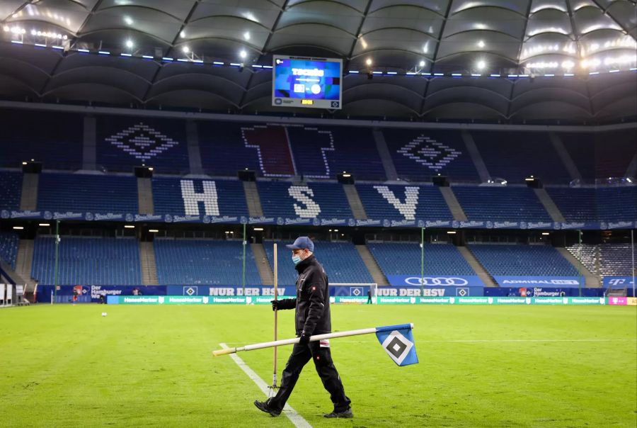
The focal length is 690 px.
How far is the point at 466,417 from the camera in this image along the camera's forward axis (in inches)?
375

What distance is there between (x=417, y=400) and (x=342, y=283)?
55837 millimetres

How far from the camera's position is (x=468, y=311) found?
4503 cm

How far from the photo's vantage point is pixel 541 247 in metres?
78.6

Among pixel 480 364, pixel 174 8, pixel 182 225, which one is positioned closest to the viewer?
pixel 480 364

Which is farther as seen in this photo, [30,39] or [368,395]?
[30,39]

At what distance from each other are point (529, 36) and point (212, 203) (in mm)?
34648

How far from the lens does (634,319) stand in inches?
1379

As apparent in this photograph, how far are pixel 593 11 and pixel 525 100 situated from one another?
22.1 meters

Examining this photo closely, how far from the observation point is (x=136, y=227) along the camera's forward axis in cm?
7125

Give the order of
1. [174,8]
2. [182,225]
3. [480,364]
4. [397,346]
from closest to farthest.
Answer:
1. [397,346]
2. [480,364]
3. [174,8]
4. [182,225]

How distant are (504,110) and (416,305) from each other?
30896mm

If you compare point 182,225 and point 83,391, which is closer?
point 83,391

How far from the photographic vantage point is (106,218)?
66.4 meters

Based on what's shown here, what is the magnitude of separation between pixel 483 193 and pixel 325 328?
7302 centimetres

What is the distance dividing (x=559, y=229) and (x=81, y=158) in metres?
51.9

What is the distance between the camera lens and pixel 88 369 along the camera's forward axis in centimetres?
1442

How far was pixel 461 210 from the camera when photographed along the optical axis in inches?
3041

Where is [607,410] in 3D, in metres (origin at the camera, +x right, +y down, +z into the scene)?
(4.26, 2.89, 10.22)

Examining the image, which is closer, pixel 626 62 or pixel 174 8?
pixel 174 8

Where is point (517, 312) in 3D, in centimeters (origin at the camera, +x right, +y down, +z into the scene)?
(1227, 608, 4272)

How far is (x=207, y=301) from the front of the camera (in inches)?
2392

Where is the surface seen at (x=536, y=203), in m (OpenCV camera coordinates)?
(24.79, -1.17, 79.00)
